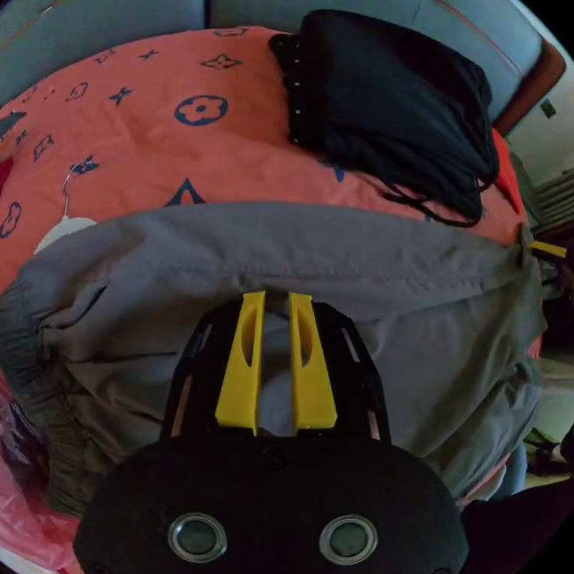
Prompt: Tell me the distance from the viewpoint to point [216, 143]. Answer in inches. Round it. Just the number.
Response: 9

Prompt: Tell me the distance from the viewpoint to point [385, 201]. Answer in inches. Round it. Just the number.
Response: 10

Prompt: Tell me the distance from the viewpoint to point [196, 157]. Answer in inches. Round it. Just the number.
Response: 8

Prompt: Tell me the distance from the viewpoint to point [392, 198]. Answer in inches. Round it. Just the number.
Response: 10

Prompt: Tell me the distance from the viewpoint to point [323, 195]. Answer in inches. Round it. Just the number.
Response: 9

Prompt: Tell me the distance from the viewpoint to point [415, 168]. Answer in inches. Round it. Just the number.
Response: 9

